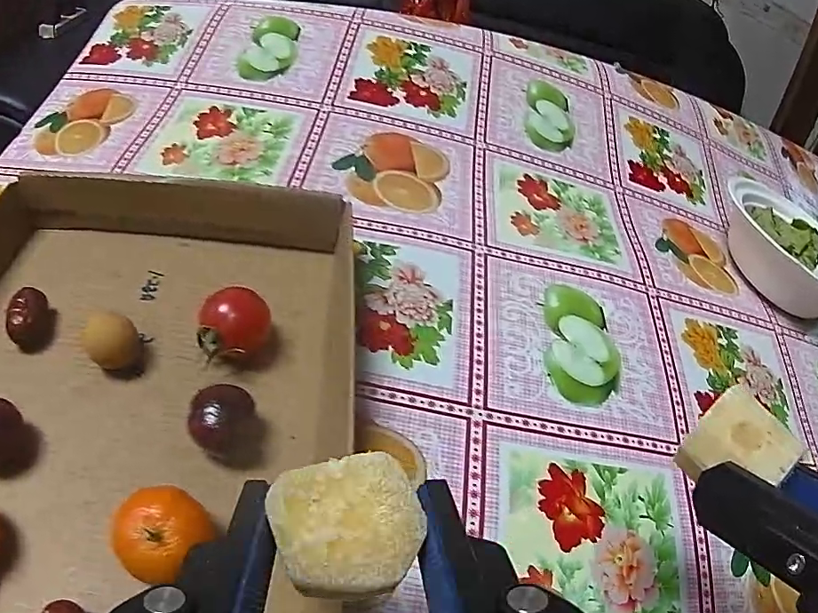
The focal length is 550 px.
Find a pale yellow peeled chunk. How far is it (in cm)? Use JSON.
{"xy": [349, 520], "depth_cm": 10.2}
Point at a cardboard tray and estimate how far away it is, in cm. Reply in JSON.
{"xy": [137, 247], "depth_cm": 29.4}
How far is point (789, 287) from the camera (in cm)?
30.7
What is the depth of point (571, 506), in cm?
22.6
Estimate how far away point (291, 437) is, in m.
0.230
